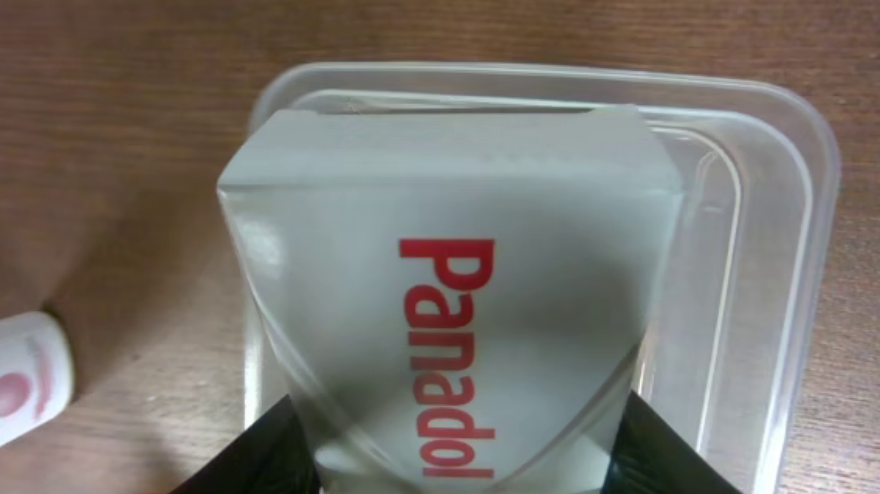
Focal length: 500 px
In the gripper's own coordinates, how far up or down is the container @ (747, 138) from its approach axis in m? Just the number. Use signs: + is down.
-0.021

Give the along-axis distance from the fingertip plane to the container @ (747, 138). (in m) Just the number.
0.117

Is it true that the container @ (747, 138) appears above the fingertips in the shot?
yes

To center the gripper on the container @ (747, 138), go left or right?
right

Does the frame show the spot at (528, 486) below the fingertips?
yes

